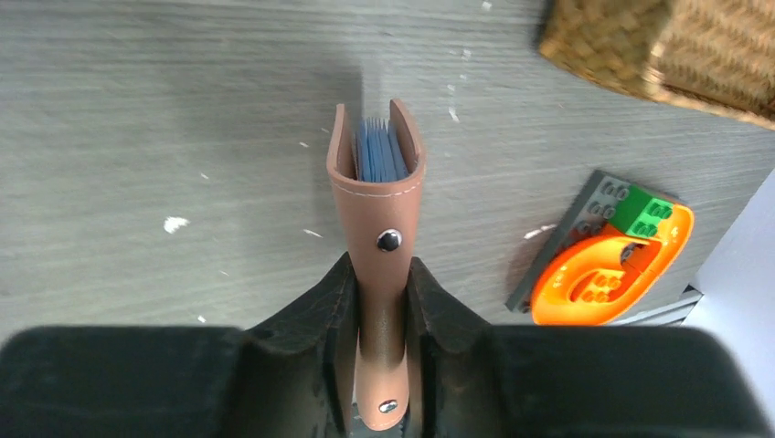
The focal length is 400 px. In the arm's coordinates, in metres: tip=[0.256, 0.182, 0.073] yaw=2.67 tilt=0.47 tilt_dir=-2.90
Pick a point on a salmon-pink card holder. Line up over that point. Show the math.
Salmon-pink card holder: at (378, 214)
Where the gripper would land: (336, 185)
Error right in the image ≈ -0.011 m, ignoring height (the point only appears right of the landing spot because of the viewpoint)
Error up in the image ≈ 0.041 m, ignoring height (the point only appears below the landing spot because of the viewpoint)
Image right, in the arm's axes = (cos(yaw), sin(yaw)) = (cos(2.67), sin(2.67)) = (-0.891, 0.454)
Image up, in the arm's axes = (-sin(yaw), cos(yaw)) = (-0.454, -0.891)
Move = error right · image right + error up · image up = -0.011 · (-0.891, 0.454) + 0.041 · (-0.454, -0.891) = (-0.009, -0.042) m
New position = tip + move = (0.256, 0.182) + (-0.009, -0.042) = (0.247, 0.140) m
Distance to move = √((-0.009)² + (-0.042)²) = 0.043 m
Already lined up (within 0.02 m)? 0.043 ≥ 0.02, so no
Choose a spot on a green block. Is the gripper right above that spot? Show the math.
Green block: at (642, 213)
Where the gripper would land: (336, 185)
Error right in the image ≈ 0.209 m
Error up in the image ≈ -0.049 m
Image right, in the arm's axes = (cos(yaw), sin(yaw)) = (cos(2.67), sin(2.67)) = (-0.891, 0.454)
Image up, in the arm's axes = (-sin(yaw), cos(yaw)) = (-0.454, -0.891)
Move = error right · image right + error up · image up = 0.209 · (-0.891, 0.454) + (-0.049) · (-0.454, -0.891) = (-0.164, 0.139) m
New position = tip + move = (0.256, 0.182) + (-0.164, 0.139) = (0.092, 0.321) m
Distance to move = √((-0.164)² + 0.139²) = 0.215 m
Lined up (within 0.02 m)? 0.215 ≥ 0.02, so no
